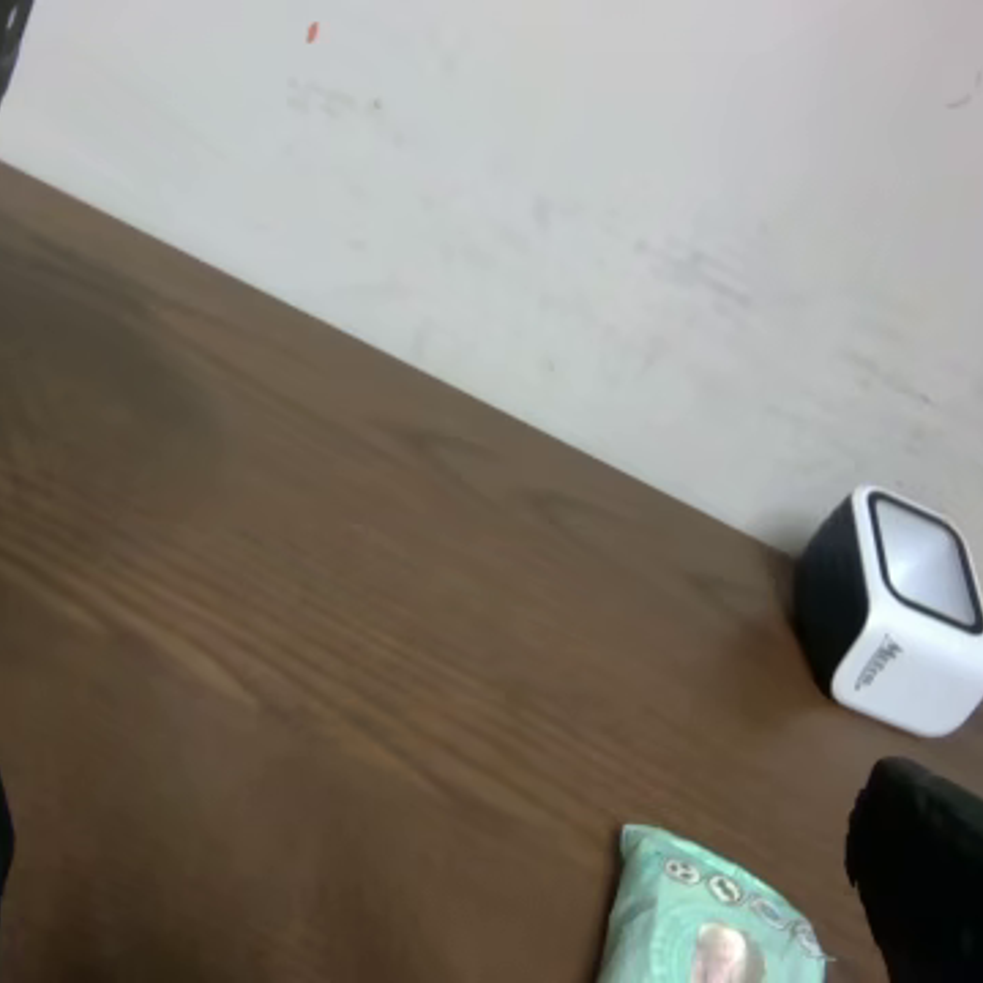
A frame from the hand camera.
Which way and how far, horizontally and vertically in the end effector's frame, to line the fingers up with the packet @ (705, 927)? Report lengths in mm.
91 millimeters right, 179 millimeters down

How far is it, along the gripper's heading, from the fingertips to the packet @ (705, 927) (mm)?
~123 millimeters

